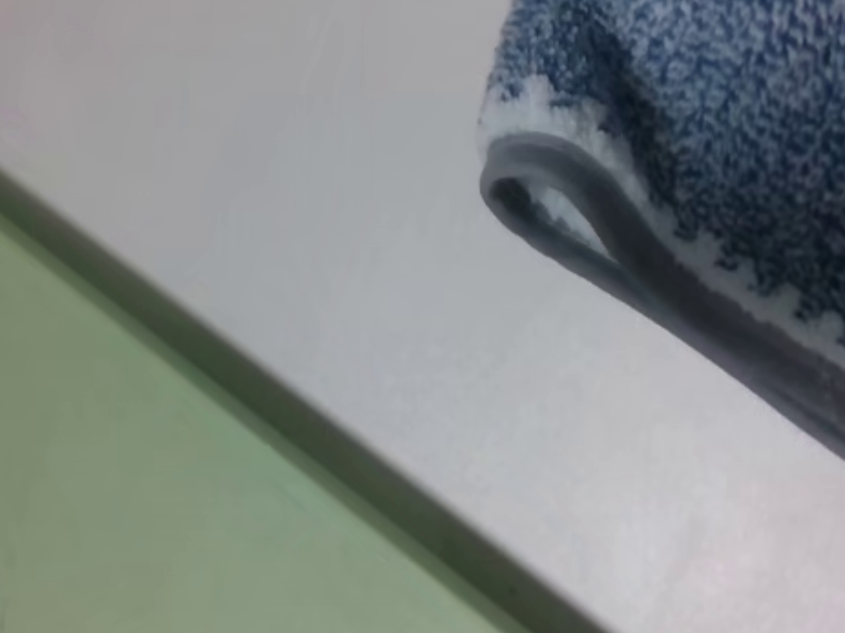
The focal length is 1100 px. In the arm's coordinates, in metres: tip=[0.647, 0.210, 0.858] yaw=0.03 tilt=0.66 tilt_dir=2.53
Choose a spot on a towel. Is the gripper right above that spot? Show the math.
Towel: pixel (752, 363)
Where the gripper would land: (697, 453)
Error right in the image: about 0.019 m
Error up in the image: about 0.020 m
Image right, in the arm's axes = (cos(yaw), sin(yaw)) = (cos(0.03), sin(0.03)) = (1.000, 0.030)
Image up, in the arm's axes = (-sin(yaw), cos(yaw)) = (-0.030, 1.000)
Move = error right * image right + error up * image up = 0.019 * (1.000, 0.030) + 0.020 * (-0.030, 1.000) = (0.018, 0.021) m
Target = tip + move = (0.647, 0.210) + (0.018, 0.021) = (0.665, 0.231) m
Distance to move = sqrt(0.018^2 + 0.021^2) = 0.028 m
Lined up (within 0.02 m)? 0.028 >= 0.02, so no
